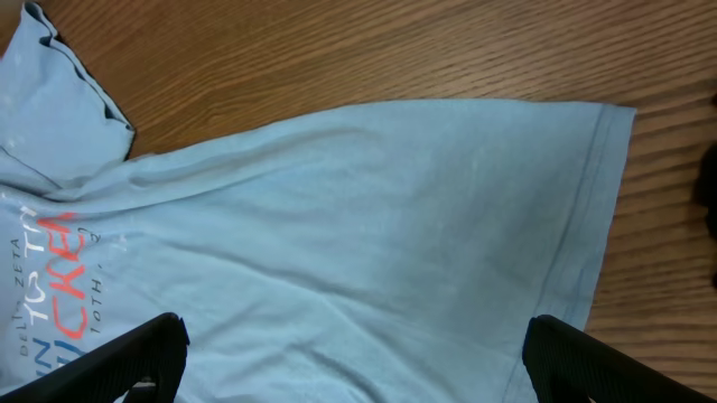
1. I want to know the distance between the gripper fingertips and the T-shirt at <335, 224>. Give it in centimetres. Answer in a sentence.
That's about 17.9 cm.
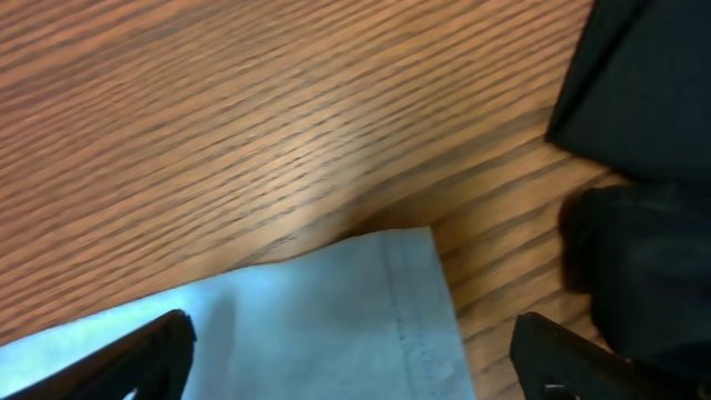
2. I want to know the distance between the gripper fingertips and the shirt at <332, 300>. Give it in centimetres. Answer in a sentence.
That's about 3.1 cm.
